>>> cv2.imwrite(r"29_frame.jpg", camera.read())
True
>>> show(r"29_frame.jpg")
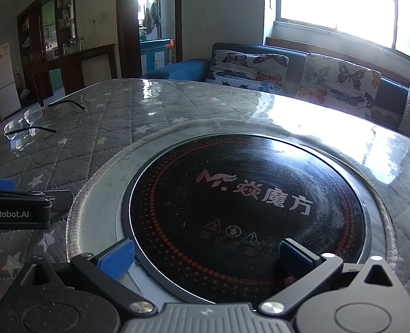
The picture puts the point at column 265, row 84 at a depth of 148.4 cm.
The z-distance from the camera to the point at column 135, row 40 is 224.2 cm.
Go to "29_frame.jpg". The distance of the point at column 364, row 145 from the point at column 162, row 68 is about 140.0 cm.
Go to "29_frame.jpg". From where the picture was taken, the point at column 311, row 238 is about 15.3 cm away.
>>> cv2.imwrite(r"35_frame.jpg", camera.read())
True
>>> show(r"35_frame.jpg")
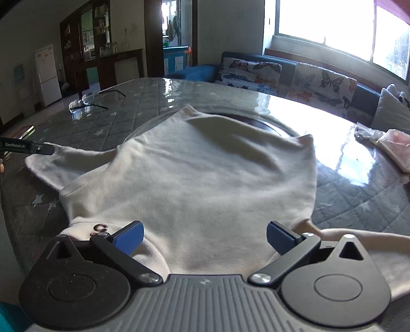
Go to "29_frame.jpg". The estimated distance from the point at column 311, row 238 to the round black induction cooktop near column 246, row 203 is 6.4 cm.
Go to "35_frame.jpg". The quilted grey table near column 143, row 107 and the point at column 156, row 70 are 247.2 cm apart.
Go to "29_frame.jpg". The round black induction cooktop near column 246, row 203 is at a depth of 18.7 cm.
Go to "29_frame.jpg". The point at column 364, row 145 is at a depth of 28.8 cm.
